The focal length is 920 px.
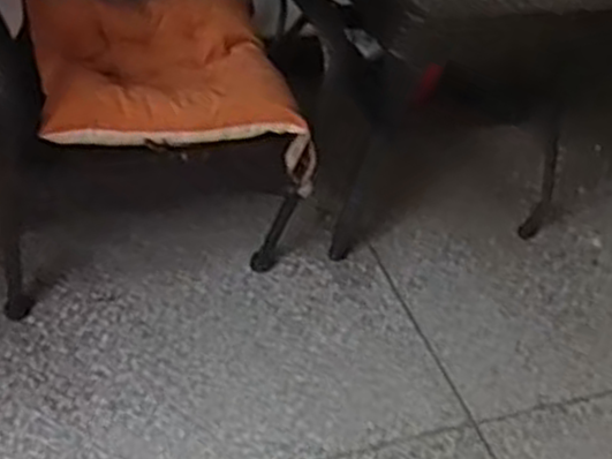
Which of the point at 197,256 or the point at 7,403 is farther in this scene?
the point at 197,256

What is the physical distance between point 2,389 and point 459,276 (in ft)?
3.14

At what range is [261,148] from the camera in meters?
1.53

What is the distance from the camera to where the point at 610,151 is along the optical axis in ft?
7.31

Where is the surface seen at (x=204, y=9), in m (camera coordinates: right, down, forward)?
(-0.184, -0.400, 1.651)

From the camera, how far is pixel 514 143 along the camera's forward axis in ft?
6.85

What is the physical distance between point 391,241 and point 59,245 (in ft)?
2.32

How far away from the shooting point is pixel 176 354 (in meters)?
1.68

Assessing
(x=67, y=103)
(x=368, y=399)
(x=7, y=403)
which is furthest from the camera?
(x=368, y=399)

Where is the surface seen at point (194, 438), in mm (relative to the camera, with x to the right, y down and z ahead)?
(-191, 352, 1582)

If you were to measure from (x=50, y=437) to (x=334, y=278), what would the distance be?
0.66m

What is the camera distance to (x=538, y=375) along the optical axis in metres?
1.86

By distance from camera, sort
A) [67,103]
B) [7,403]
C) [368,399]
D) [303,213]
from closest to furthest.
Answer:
[67,103], [7,403], [368,399], [303,213]

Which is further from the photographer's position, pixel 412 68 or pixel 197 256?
pixel 197 256

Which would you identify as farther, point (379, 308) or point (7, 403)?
point (379, 308)

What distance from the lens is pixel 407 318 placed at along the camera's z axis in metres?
1.87

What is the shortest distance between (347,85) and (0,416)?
33.37 inches

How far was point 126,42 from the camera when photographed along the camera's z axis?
1.61 meters

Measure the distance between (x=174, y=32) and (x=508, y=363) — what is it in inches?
35.51

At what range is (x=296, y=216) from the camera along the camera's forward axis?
6.367 feet

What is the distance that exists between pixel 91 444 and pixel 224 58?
691 millimetres

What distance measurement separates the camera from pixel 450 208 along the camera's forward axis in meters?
2.10

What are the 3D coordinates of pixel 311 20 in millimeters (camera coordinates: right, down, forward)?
(12, -421, 1845)
